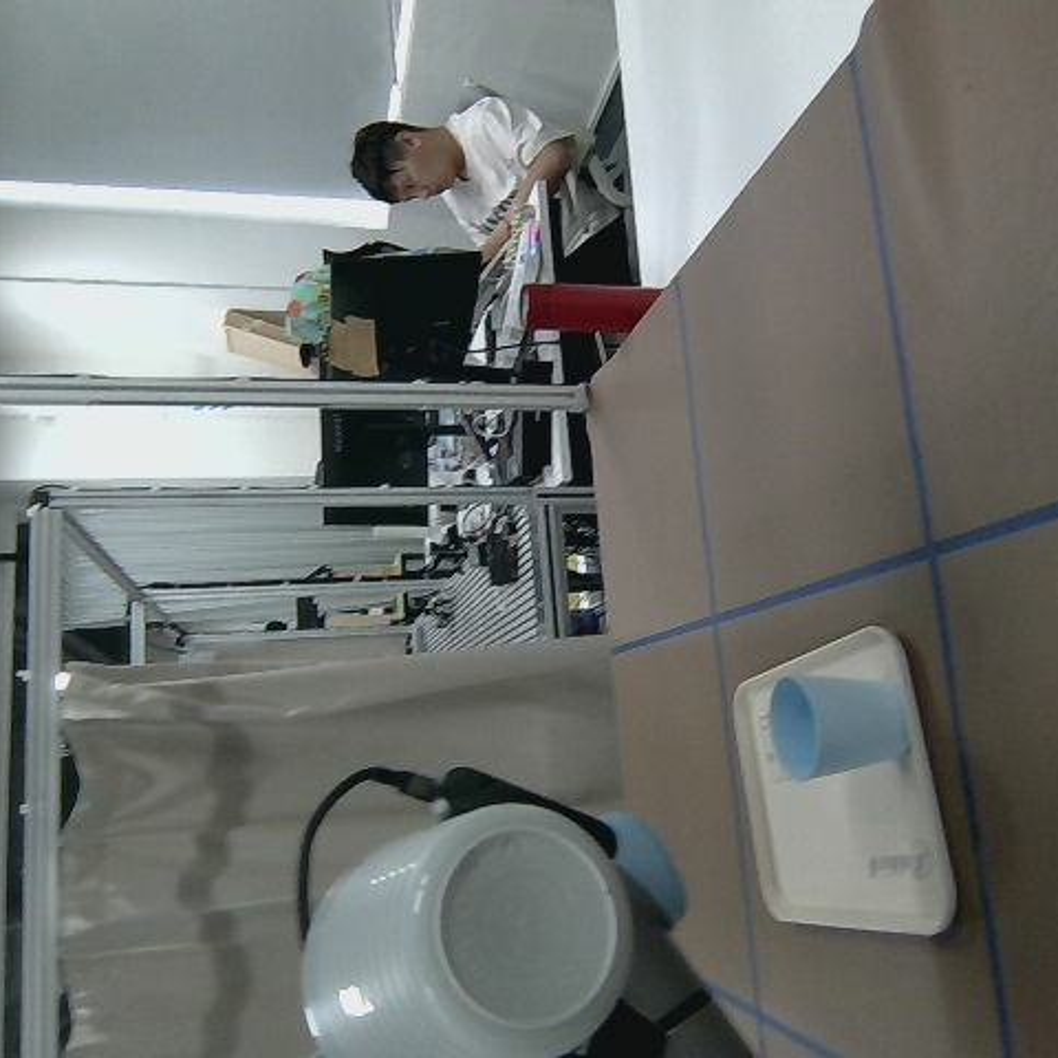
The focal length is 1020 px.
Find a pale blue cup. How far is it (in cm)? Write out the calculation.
Location: (836, 726)
Edges: (771, 731), (905, 715)
Size in the image = sqrt((905 - 771)**2 + (731 - 715)**2) = 135 px
True size ~ 9.9 cm
Depth = focal length * true size / size in the image = 1020 * 9.9 / 135 = 74.8 cm
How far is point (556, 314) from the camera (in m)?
1.394
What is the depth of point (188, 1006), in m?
1.746
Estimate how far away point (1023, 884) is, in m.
0.630
